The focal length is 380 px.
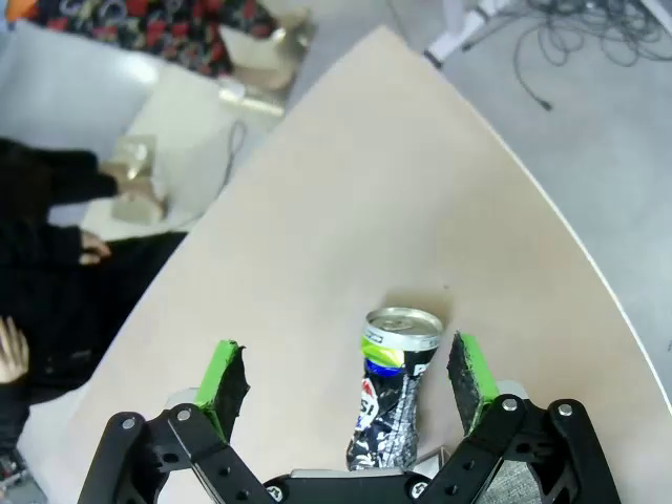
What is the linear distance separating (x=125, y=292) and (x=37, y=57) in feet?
4.15

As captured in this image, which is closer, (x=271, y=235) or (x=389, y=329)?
(x=389, y=329)

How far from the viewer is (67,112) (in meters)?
1.33

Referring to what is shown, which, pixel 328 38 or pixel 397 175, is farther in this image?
pixel 328 38

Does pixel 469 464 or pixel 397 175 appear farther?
pixel 397 175

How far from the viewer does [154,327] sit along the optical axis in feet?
1.29

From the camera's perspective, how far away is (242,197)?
0.33 m

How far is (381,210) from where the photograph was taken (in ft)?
0.94

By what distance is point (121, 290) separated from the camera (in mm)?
773

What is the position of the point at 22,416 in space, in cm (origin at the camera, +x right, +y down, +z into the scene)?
(-66.4, 33.3, 56.1)

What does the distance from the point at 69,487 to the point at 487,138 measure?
1.03 m

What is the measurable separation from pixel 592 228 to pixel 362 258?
0.91 metres

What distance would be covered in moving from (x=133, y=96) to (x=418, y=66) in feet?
5.71

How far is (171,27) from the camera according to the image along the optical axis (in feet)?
2.38

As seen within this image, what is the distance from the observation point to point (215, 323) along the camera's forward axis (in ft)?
1.18

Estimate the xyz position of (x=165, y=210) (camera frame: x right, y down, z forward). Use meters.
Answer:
(-0.723, -0.204, 1.501)

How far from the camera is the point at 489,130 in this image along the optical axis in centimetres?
24.7
